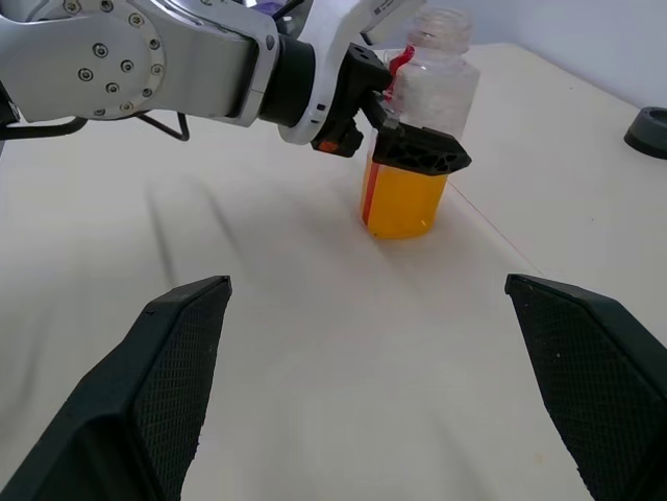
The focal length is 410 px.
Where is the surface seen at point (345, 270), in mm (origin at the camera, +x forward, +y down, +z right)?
(299, 14, 12)

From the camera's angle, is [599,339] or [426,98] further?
[426,98]

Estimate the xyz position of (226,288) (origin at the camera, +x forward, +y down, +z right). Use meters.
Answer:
(0.100, 0.009, -0.025)

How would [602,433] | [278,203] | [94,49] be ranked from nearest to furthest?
[602,433]
[94,49]
[278,203]

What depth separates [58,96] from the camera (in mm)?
176

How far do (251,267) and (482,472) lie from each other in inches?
7.34

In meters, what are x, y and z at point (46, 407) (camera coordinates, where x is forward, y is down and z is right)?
(0.212, 0.081, -0.146)

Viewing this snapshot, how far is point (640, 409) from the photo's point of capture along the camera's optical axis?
61mm

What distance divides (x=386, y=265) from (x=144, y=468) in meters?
0.257

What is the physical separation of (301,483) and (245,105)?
195mm

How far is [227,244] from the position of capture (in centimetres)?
30.6

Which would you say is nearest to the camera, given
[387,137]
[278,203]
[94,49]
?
[94,49]

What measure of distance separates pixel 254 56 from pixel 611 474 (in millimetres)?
216

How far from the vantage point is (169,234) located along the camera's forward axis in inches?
12.15

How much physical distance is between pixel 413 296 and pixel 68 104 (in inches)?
8.90

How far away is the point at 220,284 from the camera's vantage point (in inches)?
3.80

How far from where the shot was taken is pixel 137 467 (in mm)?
59

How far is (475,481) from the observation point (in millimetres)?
201

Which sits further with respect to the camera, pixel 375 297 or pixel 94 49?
pixel 375 297

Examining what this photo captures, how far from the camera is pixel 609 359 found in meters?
0.067

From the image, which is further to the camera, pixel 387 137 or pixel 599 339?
pixel 387 137

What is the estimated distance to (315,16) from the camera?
0.747 ft

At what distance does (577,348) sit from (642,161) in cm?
51.3
